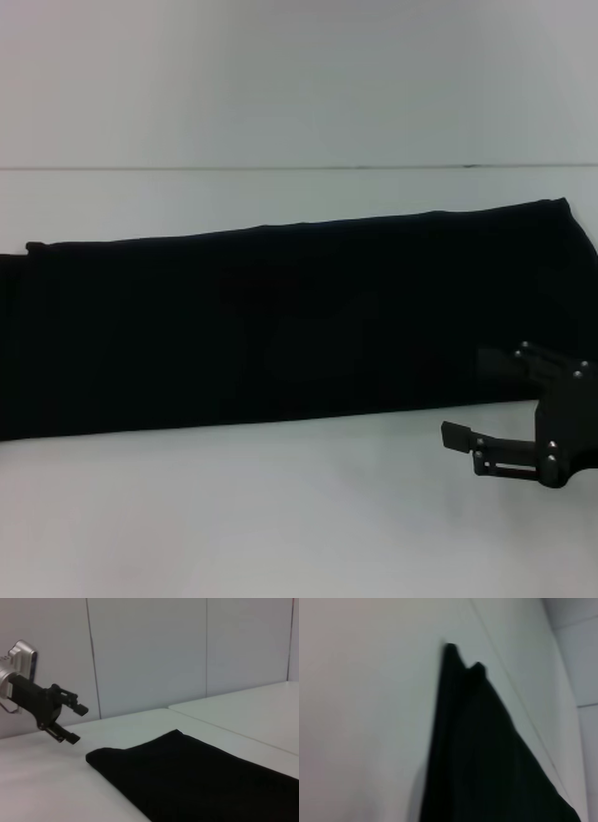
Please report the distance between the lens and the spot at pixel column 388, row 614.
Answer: 248 mm
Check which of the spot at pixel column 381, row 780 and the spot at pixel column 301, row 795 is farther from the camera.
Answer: the spot at pixel column 381, row 780
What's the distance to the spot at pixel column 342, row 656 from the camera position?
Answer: 191 mm
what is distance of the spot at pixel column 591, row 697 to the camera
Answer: 1188 mm
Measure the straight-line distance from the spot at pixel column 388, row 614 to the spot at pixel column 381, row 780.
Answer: 137 mm
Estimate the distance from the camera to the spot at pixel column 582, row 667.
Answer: 1106 mm
